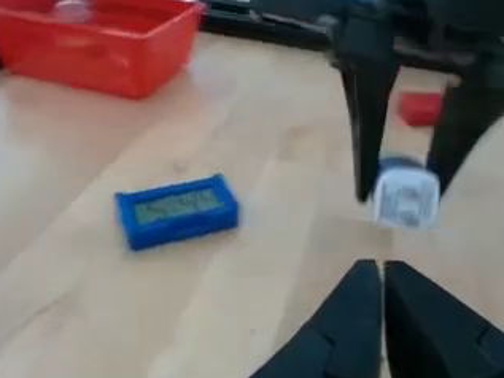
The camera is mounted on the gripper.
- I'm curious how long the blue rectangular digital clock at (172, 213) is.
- Around 6.2 centimetres
